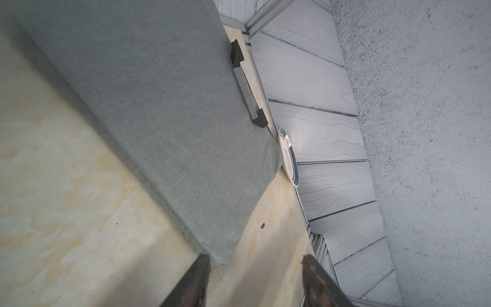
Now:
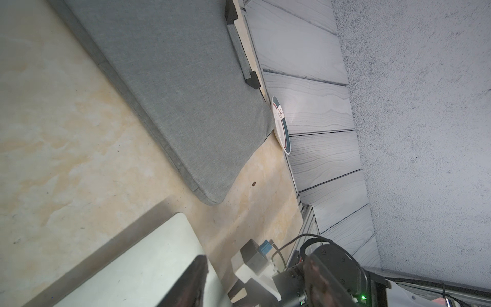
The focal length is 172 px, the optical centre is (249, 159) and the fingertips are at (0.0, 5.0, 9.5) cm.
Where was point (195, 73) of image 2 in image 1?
[200, 125]
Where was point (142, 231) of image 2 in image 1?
out of view
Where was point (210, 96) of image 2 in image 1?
[216, 146]
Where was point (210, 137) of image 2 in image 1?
[217, 191]
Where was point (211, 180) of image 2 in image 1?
[218, 239]
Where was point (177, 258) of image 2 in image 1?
out of view
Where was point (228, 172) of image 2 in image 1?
[236, 225]
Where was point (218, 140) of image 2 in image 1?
[225, 192]
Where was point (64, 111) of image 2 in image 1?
[58, 191]
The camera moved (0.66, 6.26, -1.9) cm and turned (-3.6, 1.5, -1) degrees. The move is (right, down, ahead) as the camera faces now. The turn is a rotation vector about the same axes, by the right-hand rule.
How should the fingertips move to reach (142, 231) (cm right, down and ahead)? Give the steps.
In image 1: out of view, so can't triangulate
Estimated depth ≈ 22.3 cm
Right of the camera ≈ -13.8 cm
Down from the camera ≈ 8.8 cm
Offset = (right, down, depth) - fingertips = (-13.8, 8.8, 22.3) - (0.0, 5.0, 9.5) = (-13.8, 3.8, 12.8) cm
Would closing now pinch that exact spot? no
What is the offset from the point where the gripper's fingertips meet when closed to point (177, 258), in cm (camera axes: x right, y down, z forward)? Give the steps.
In image 1: out of view, so can't triangulate
Estimated depth ≈ 24.6 cm
Right of the camera ≈ -10.4 cm
Down from the camera ≈ 13.3 cm
Offset = (right, down, depth) - fingertips = (-10.4, 13.3, 24.6) - (0.0, 5.0, 9.5) = (-10.4, 8.3, 15.1) cm
Would closing now pinch that exact spot? no
